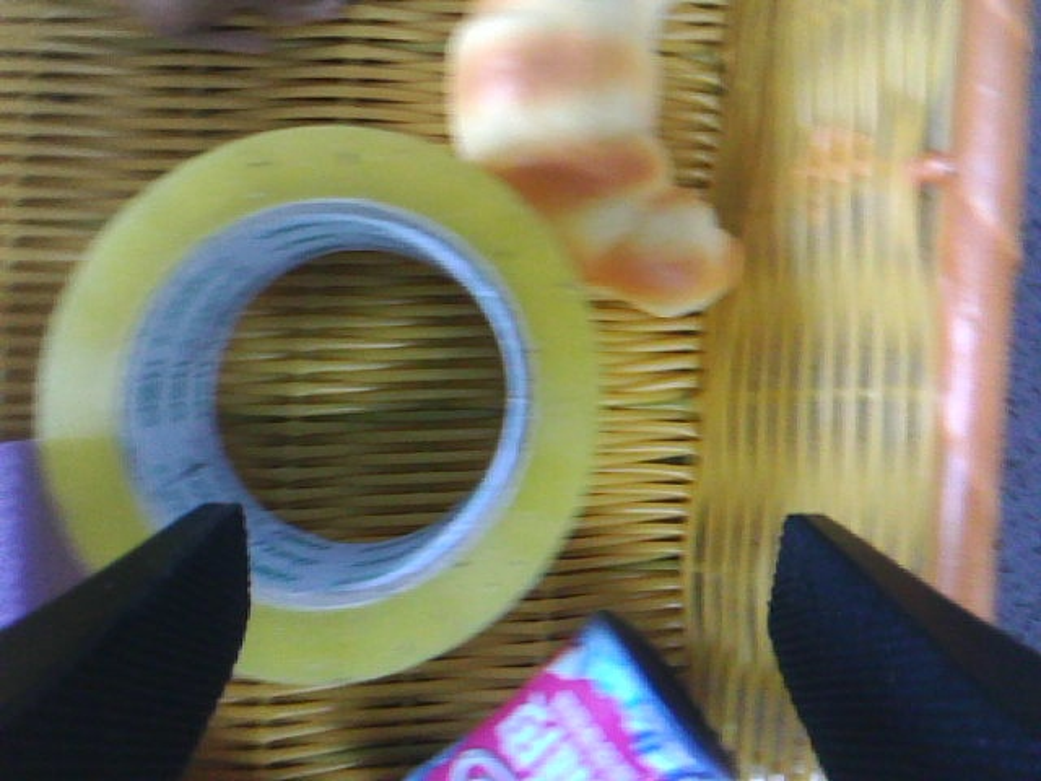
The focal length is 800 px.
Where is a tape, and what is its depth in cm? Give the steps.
Pixel: (142, 324)
Endpoints: (103, 232), (548, 560)
Apparent span = √((548 - 103)² + (560 - 232)²) = 553 px
Physical span ≈ 11.1 cm
Depth = focal length · physical span / apparent span = 800 · 11.1 / 553 = 16.1 cm
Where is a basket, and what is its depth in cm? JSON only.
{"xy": [840, 386], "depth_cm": 18.5}
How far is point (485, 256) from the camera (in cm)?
16.4
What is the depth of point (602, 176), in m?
0.180
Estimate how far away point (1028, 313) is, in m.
0.232
